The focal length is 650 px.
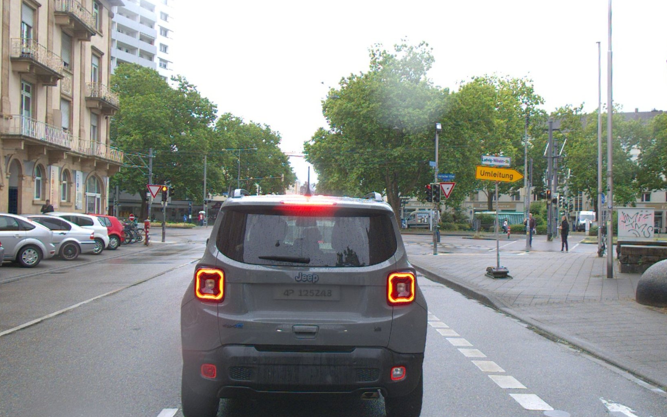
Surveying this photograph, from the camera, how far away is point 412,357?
14.5 ft

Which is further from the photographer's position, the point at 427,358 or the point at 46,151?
the point at 46,151

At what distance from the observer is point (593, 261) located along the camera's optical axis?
69.3 ft

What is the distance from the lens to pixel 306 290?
4.36 meters

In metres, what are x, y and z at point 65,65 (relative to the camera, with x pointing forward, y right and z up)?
(38.80, -15.76, 7.97)

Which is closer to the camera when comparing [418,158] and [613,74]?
[613,74]

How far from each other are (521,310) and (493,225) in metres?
66.1

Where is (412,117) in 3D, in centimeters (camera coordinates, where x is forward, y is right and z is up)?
(7030, 844, 931)

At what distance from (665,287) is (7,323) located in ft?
34.6

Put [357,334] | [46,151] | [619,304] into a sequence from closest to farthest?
[357,334]
[619,304]
[46,151]

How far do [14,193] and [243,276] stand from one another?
3172 cm

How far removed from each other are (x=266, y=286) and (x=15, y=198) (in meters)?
31.7

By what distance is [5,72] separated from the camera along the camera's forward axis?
1196 inches

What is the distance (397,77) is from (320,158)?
12331 millimetres

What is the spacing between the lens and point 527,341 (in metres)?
8.45

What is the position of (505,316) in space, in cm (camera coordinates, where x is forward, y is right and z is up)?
(1084, 286, -171)

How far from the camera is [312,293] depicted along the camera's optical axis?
173 inches

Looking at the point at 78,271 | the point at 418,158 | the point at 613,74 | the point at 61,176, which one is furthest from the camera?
the point at 418,158

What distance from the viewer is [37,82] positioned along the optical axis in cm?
3400

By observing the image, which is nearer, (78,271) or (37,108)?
(78,271)

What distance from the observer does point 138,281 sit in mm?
15897

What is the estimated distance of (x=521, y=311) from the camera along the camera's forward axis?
11.2 meters

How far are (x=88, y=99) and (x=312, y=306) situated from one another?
132 feet
